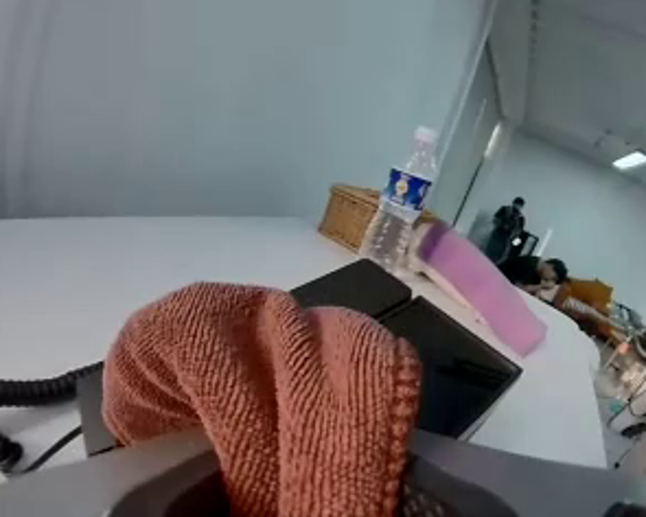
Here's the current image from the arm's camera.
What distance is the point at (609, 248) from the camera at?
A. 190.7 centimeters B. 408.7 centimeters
B
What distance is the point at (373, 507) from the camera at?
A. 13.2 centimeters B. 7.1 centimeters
B
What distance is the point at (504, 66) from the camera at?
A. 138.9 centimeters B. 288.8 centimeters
B
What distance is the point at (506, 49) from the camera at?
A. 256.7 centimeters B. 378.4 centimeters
A
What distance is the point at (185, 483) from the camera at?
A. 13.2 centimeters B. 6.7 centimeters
B
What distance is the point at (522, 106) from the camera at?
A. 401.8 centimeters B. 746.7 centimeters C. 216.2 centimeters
A
